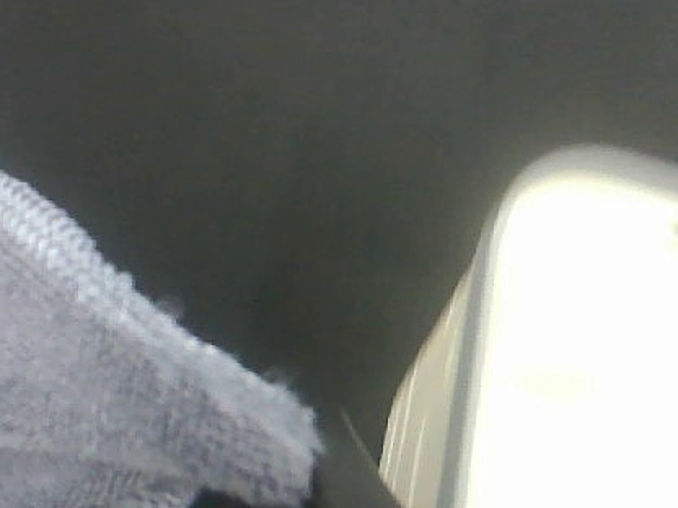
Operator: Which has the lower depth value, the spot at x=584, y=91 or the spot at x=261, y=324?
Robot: the spot at x=261, y=324
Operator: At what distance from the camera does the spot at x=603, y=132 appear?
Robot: 65.3 centimetres
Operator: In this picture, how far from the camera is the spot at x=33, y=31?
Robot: 57.7 centimetres
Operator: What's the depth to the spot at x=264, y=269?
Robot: 53.4 centimetres
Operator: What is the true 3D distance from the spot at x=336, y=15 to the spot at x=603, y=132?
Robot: 22.8 centimetres
